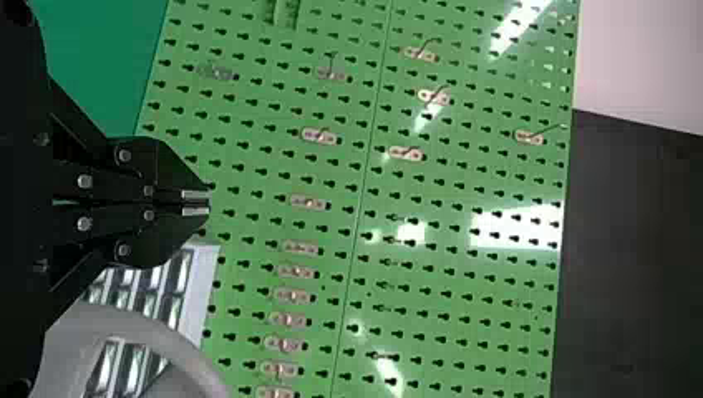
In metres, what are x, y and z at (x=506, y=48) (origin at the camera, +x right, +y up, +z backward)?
(0.392, 0.383, -0.893)

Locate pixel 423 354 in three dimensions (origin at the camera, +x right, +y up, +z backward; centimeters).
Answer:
(15.9, -33.3, -77.6)

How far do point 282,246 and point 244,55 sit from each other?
437 mm

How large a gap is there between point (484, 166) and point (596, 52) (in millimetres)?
597

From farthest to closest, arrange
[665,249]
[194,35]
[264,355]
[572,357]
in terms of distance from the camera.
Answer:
[665,249] → [572,357] → [194,35] → [264,355]

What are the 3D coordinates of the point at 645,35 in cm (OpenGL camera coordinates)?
(91.3, 51.2, -109.6)

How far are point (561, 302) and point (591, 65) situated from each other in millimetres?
703

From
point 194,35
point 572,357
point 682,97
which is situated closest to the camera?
point 194,35

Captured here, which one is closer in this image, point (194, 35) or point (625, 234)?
point (194, 35)

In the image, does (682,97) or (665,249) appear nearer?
(665,249)

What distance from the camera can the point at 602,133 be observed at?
37.81 inches

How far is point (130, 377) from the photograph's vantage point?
21.90 inches

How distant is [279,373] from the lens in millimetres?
731

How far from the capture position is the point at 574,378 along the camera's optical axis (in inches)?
34.81

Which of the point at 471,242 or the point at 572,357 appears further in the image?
the point at 572,357

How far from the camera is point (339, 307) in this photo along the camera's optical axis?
763 mm

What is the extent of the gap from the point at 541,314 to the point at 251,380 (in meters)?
0.66

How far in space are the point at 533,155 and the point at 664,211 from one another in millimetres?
442

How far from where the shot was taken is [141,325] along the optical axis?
0.846 feet

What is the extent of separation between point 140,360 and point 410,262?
54.2 cm

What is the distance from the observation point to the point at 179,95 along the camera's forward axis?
0.77 meters

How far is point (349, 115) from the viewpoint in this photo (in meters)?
0.81

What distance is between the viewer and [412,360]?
786 millimetres
